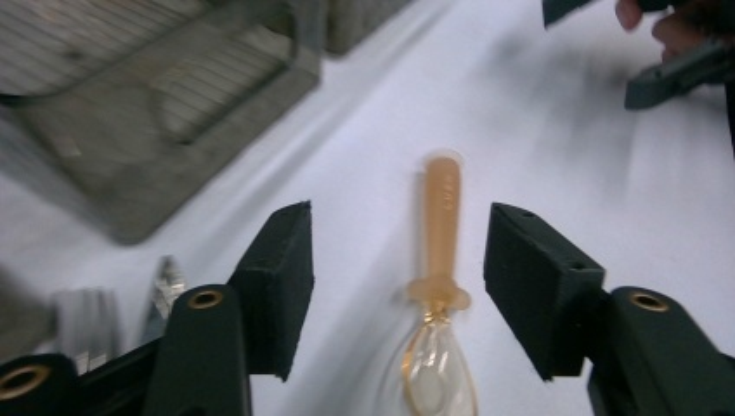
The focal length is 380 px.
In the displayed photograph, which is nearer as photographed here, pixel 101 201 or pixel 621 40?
pixel 101 201

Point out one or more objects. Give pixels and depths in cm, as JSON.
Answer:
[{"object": "spoon", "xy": [442, 208], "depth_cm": 17.9}]

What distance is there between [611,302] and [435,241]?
10.4 centimetres

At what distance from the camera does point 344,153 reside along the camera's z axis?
0.207 metres

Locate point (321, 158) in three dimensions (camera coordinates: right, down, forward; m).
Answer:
(-0.025, -0.027, 0.203)

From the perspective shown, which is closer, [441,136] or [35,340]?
[35,340]

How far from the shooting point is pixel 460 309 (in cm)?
16.0

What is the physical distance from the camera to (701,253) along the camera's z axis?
0.199 metres

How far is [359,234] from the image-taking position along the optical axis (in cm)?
17.8

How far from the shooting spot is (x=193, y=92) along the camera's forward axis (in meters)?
0.218

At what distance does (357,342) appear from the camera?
5.87 inches

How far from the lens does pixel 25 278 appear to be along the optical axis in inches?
5.72

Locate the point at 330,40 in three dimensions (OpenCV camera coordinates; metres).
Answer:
(-0.025, -0.110, 0.247)

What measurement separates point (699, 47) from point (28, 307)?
0.963 ft

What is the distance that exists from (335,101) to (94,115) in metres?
0.139

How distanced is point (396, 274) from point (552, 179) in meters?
0.116

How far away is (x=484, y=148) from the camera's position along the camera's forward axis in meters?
0.226

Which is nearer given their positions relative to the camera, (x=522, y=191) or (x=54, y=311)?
(x=54, y=311)
